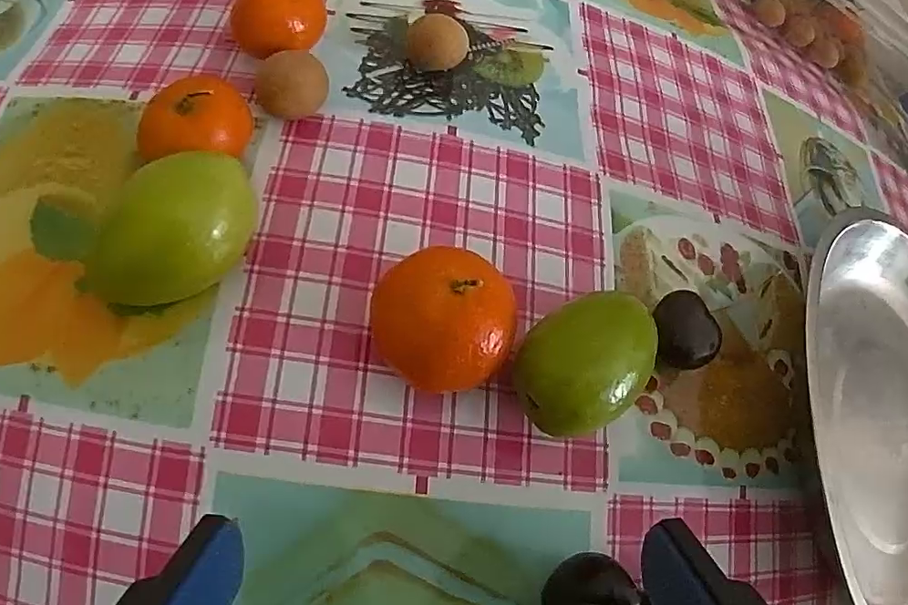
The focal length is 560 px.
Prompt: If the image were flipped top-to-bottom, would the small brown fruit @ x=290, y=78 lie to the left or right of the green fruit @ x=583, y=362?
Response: left

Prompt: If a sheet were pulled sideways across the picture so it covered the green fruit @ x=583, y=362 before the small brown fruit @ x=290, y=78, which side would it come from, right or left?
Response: right

